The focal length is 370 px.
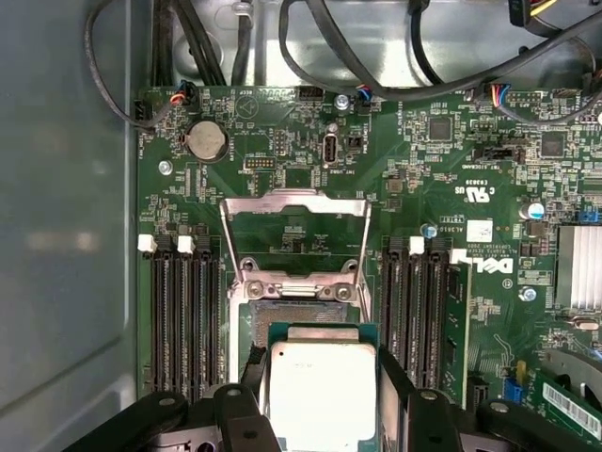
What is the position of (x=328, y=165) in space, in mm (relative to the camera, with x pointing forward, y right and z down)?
(200, 16, -36)

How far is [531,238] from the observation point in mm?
197

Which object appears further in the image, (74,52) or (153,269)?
(153,269)

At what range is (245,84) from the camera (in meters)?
0.22

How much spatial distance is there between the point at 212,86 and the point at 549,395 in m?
0.23

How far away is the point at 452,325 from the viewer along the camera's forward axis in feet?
0.60

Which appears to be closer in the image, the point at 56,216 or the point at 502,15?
the point at 56,216

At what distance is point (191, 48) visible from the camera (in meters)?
0.21

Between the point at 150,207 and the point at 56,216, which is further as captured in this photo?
the point at 150,207

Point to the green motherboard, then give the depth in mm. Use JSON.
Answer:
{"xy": [423, 169], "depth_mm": 198}

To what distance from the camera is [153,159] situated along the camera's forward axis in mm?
205

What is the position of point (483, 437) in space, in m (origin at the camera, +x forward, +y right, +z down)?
(0.099, 0.050, 0.055)

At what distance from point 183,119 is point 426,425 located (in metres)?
0.18

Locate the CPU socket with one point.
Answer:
(296, 315)

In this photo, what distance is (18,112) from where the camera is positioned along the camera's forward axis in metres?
0.13

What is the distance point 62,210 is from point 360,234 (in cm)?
14.0

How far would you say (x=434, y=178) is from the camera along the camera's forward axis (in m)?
0.20

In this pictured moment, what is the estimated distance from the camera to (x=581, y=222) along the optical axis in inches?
7.71

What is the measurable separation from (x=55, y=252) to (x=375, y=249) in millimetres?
149
